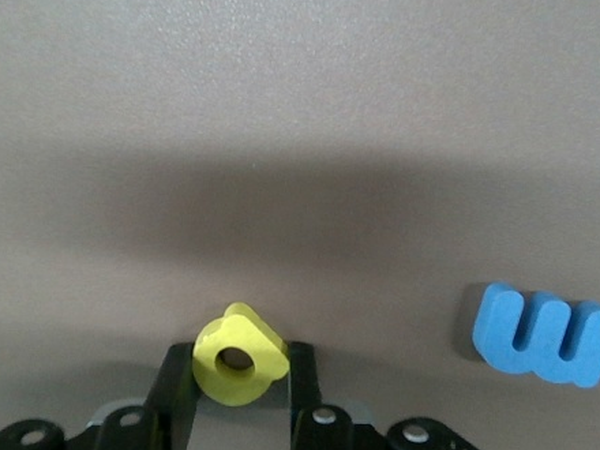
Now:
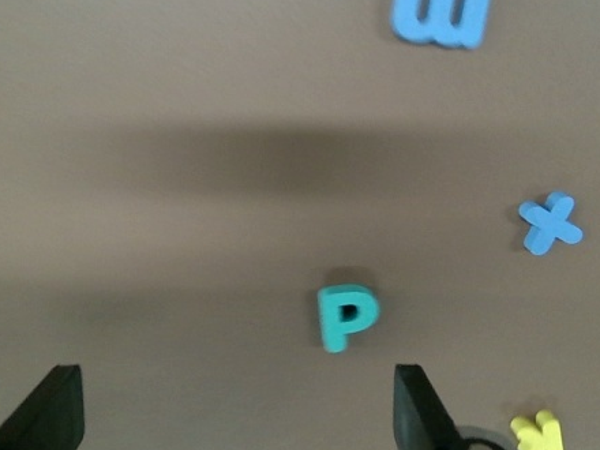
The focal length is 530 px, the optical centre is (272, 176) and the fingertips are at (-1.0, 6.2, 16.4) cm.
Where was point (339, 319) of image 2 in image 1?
out of view
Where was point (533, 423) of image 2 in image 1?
out of view
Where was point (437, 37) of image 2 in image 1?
[538, 370]
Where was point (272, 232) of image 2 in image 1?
out of view
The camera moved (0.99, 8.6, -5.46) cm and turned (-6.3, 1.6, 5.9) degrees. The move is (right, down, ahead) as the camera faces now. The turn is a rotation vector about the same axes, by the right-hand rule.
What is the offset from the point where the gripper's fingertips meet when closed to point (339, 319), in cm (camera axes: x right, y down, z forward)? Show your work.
Match in image 1: out of view, so can't triangulate
Depth by eye ≈ 24.5 cm
Right of the camera = (x - centre x) × depth / focal length = (339 - 272) × 24.5 / 530 = 3.1 cm
Down from the camera = (y - centre y) × depth / focal length = (319 - 176) × 24.5 / 530 = 6.6 cm
From the fingertips = (right, down, depth) - fingertips = (3.1, 6.6, 24.5) - (-1.0, 6.2, 16.4) = (4.1, 0.4, 8.1) cm
Between the fingers? no
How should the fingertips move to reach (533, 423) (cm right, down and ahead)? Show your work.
Match in image 1: out of view, so can't triangulate
Depth by eye ≈ 27.2 cm
Right of the camera ≈ 13.6 cm
Down from the camera ≈ 12.8 cm
From the fingertips = (right, down, depth) - fingertips = (13.6, 12.8, 27.2) - (-1.0, 6.2, 16.4) = (14.6, 6.6, 10.8) cm
Between the fingers? no
